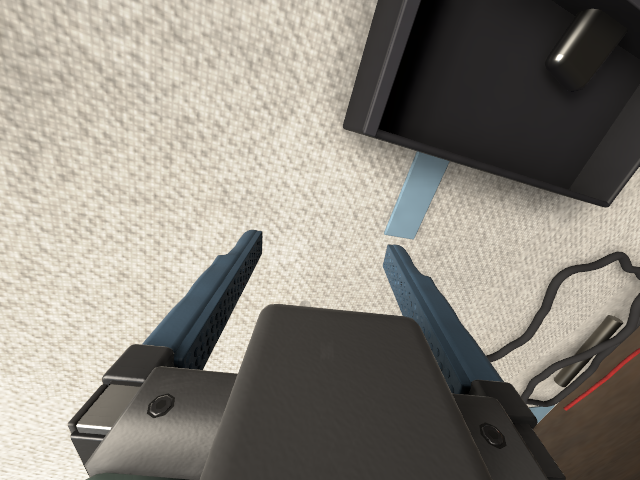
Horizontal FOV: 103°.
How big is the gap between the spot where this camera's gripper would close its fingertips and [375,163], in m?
0.12

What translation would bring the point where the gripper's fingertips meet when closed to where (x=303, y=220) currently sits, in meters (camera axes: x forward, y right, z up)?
(0.085, -0.019, 0.025)

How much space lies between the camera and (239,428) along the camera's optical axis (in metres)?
0.03

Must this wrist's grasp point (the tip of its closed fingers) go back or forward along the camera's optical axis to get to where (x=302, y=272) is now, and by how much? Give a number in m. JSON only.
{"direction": "forward", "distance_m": 0.113}

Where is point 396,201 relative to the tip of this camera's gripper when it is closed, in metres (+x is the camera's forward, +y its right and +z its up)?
(0.099, 0.078, 0.046)

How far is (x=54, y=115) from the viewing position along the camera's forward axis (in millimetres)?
175

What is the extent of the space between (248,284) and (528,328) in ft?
1.56

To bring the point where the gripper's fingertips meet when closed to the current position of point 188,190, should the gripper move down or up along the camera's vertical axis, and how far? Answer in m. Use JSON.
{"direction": "up", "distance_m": 0.048}

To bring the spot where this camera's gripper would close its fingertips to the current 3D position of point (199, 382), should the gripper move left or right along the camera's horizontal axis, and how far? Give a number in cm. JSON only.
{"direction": "left", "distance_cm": 2.9}

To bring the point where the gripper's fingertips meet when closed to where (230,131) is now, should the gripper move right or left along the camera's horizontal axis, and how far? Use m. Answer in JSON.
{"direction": "left", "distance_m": 0.074}

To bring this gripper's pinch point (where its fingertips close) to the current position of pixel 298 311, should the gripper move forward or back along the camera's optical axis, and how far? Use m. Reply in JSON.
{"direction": "back", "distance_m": 0.121}

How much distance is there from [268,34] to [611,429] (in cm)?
154.4

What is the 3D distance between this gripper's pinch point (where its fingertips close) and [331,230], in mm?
99

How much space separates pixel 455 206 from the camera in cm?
28.8

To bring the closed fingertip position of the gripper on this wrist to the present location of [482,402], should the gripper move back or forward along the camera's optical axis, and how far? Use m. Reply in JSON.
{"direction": "back", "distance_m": 0.110}

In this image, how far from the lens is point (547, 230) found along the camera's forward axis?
34.1cm

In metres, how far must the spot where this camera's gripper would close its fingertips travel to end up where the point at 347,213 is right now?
0.10

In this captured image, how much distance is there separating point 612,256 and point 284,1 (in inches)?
21.68

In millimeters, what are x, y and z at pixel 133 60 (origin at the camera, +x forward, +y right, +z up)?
(172, -126, 121)

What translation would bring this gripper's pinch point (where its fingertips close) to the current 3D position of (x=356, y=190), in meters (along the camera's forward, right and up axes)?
(0.083, 0.033, 0.055)
